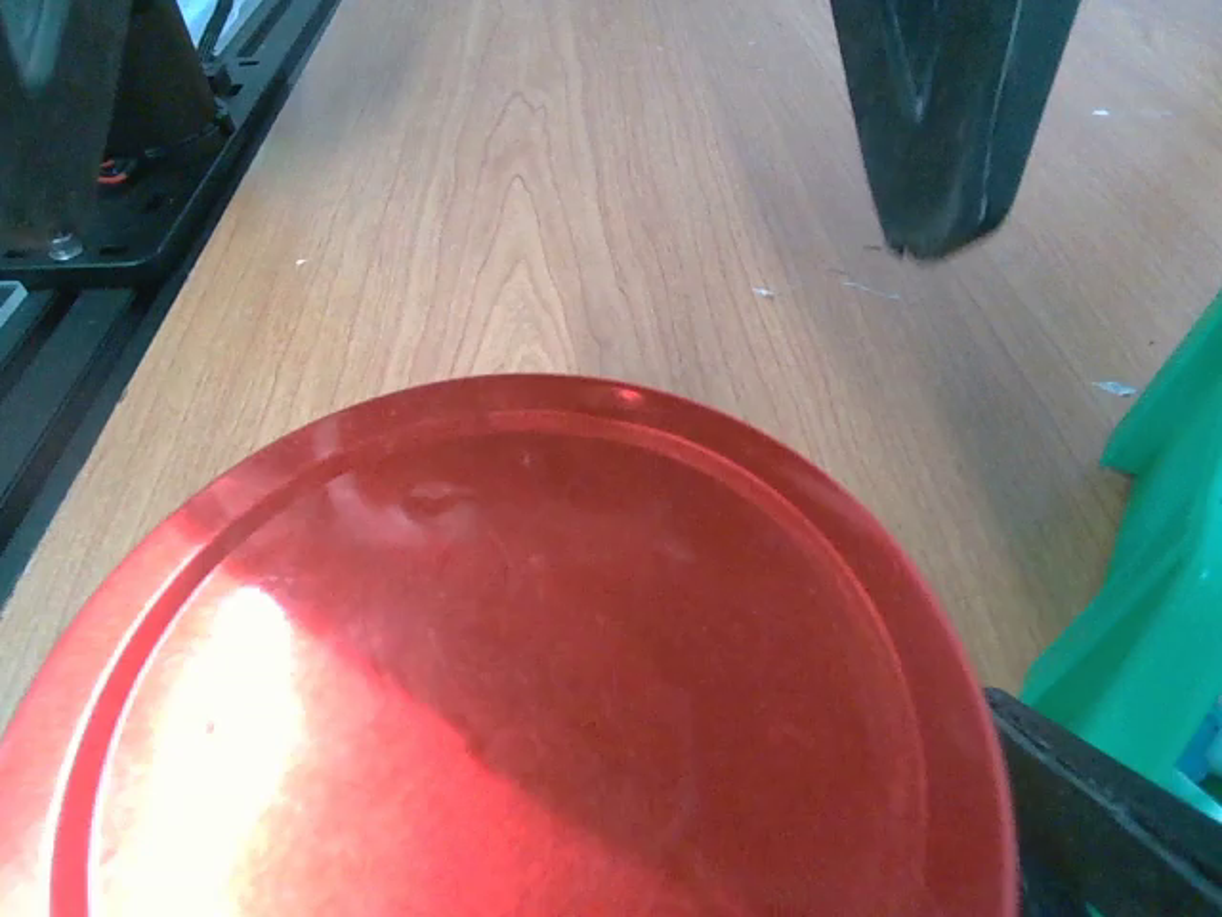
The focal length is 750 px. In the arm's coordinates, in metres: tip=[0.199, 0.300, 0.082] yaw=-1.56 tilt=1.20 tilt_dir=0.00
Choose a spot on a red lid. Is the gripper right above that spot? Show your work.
Red lid: at (510, 644)
Going straight down, the gripper lands at: (620, 722)
Offset right in the image: about -0.011 m
Offset up in the image: about -0.007 m, after correcting for the viewing angle (in raw pixels, the point is above the landing spot)
Image right, in the arm's axes = (cos(yaw), sin(yaw)) = (cos(-1.56), sin(-1.56)) = (0.011, -1.000)
Image up, in the arm's axes = (-sin(yaw), cos(yaw)) = (1.000, 0.011)
Move = offset right * image right + offset up * image up = -0.011 * (0.011, -1.000) + (-0.007) * (1.000, 0.011) = (-0.007, 0.011) m
Target = tip + move = (0.199, 0.300) + (-0.007, 0.011) = (0.192, 0.311) m
Distance to move = sqrt((-0.007)^2 + 0.011^2) = 0.013 m
Lined up (within 0.02 m)? 0.013 < 0.02, so yes
